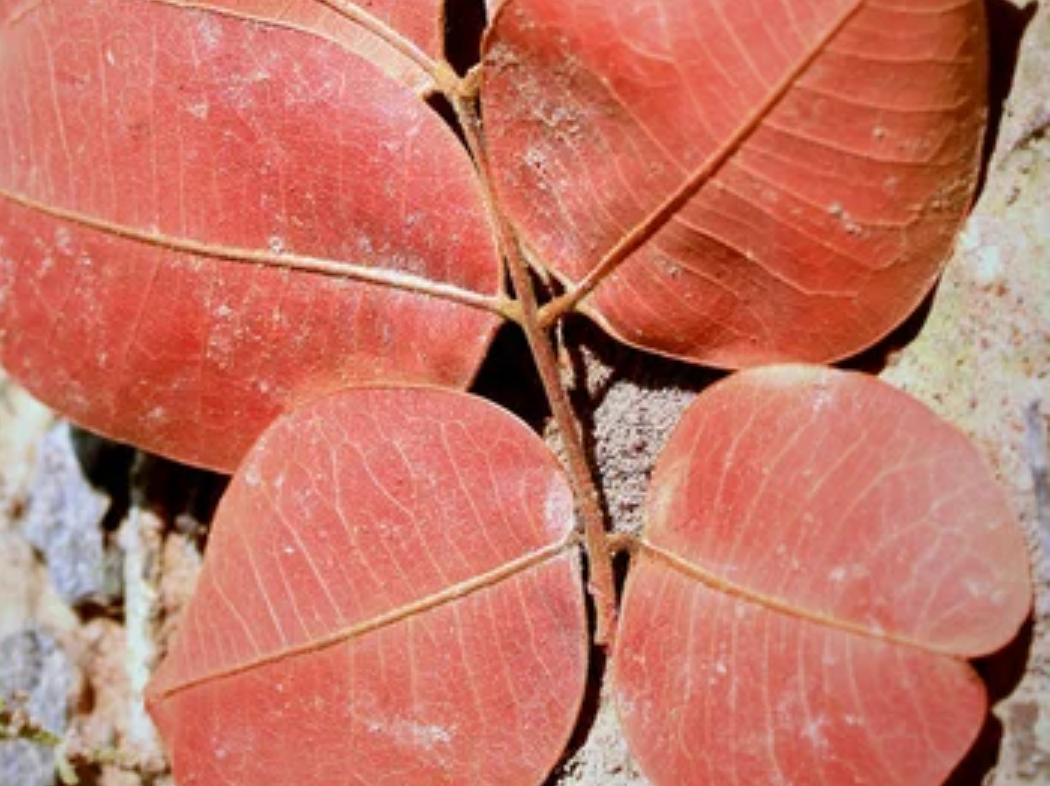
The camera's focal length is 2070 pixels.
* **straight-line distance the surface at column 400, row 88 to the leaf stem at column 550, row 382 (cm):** 2.4
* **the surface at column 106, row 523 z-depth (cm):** 18.2
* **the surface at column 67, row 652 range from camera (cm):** 18.3
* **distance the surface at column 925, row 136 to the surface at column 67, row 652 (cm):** 9.3
